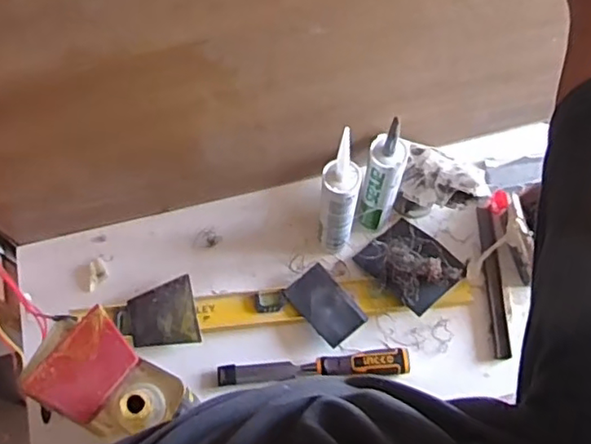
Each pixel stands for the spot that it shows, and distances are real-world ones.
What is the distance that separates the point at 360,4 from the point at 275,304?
44.0cm

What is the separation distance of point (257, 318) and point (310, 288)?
0.294ft

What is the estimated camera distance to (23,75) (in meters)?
0.604

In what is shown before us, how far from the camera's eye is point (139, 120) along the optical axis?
0.717 metres

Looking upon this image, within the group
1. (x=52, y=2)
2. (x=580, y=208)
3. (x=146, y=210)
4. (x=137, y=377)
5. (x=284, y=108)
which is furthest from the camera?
(x=146, y=210)

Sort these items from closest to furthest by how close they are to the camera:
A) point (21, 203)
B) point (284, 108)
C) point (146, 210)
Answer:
point (284, 108) < point (21, 203) < point (146, 210)

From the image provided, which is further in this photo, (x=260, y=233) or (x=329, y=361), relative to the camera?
(x=260, y=233)

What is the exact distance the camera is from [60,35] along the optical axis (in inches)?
22.36

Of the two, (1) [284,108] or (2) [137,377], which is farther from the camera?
(1) [284,108]

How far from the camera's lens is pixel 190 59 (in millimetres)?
650

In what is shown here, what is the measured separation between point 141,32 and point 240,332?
459 mm

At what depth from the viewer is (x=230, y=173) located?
2.966 feet

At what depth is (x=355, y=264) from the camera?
918mm

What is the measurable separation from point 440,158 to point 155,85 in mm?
422

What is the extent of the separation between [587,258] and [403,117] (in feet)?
2.517

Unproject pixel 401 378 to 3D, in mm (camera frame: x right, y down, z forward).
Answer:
(153, 226, 876)

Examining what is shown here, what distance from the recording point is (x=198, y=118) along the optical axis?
750mm

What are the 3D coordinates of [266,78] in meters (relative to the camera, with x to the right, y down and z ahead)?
(-0.033, -0.167, 0.704)

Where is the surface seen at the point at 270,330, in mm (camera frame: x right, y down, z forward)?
(-37, 159, 881)

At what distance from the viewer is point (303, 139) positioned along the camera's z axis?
0.850 m

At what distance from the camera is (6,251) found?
0.955 metres

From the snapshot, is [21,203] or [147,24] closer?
[147,24]

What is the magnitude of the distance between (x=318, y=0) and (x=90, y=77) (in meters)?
0.247
